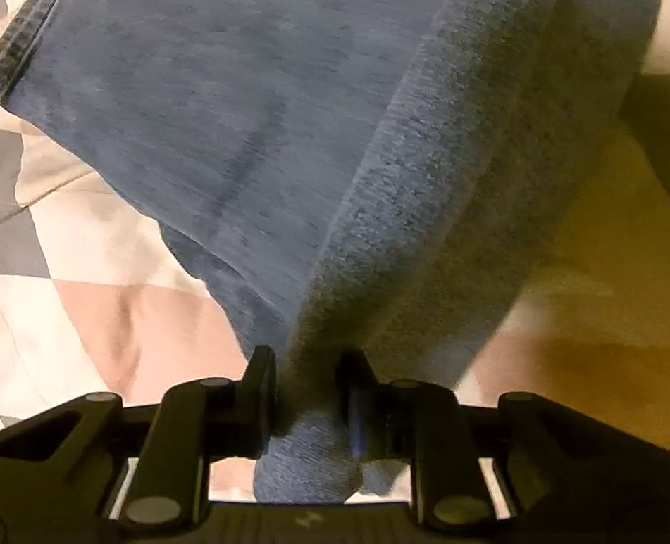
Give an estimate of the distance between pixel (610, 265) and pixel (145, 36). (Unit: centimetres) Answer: around 26.2 cm
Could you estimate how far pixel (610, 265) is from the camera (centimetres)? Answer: around 18.4 cm
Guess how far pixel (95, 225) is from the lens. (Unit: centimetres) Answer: around 32.1 cm
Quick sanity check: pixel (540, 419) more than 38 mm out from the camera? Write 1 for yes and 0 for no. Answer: 1
